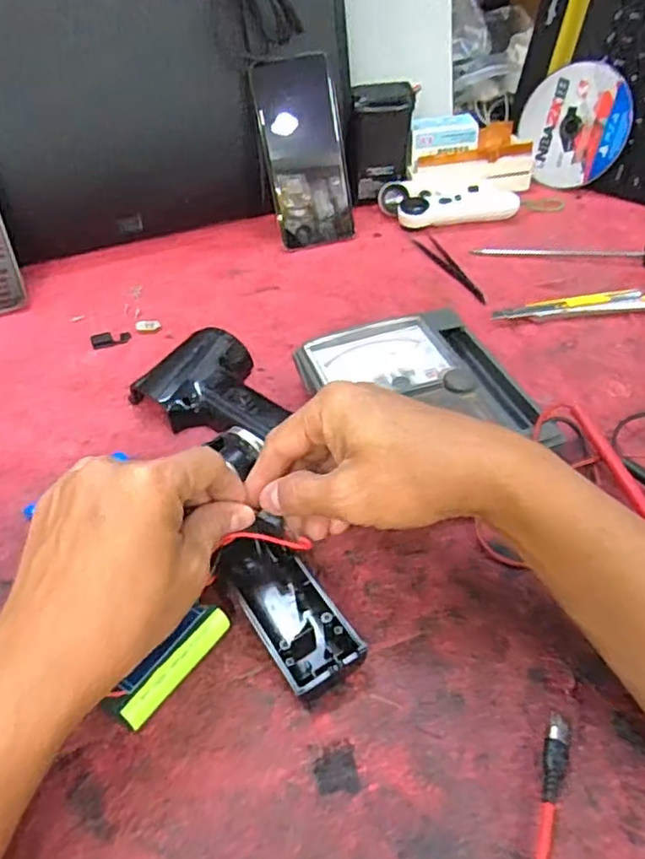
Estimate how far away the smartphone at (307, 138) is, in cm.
58.7
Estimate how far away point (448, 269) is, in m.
0.569
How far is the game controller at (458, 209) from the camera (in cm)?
63.0
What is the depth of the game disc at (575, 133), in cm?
65.6
